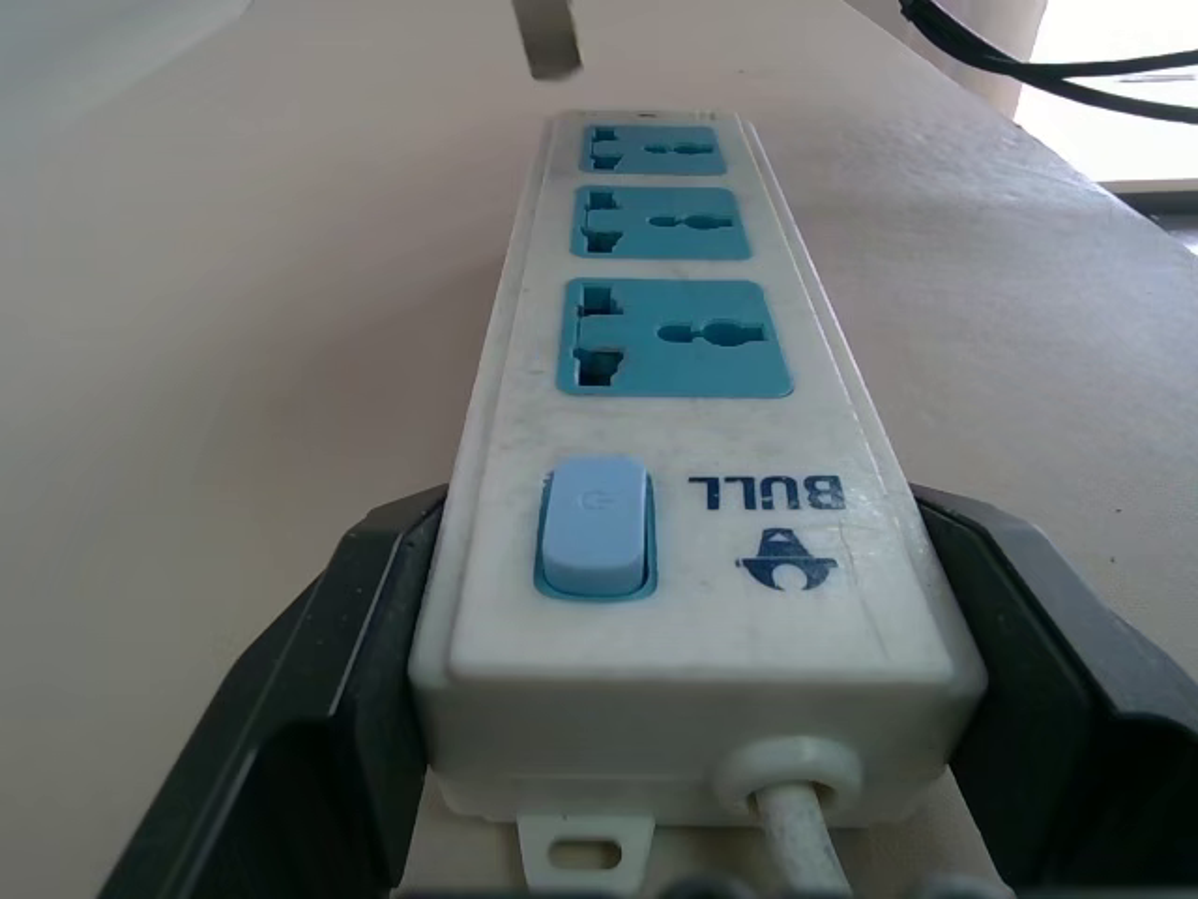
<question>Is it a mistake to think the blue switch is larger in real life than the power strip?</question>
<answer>Yes.</answer>
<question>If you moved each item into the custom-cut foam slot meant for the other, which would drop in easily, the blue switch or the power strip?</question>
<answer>The blue switch.</answer>
